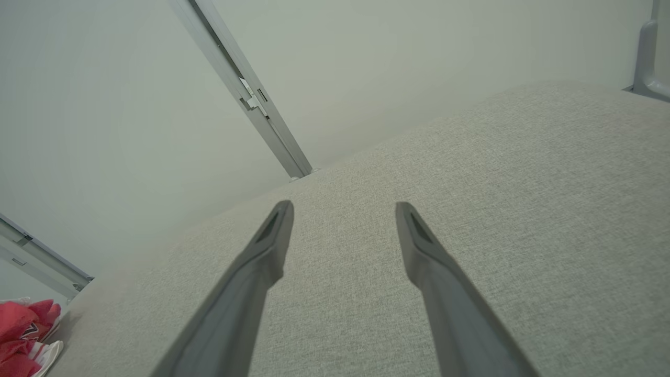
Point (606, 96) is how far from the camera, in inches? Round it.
Its depth is about 11in.

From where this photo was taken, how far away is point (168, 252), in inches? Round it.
About 18in.

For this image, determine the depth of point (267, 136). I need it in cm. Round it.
Point (267, 136) sits about 72cm away.

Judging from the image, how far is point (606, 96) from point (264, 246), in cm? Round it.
I'd say 41cm.

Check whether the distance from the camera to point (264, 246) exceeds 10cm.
no

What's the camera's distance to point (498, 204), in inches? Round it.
Close to 9in.

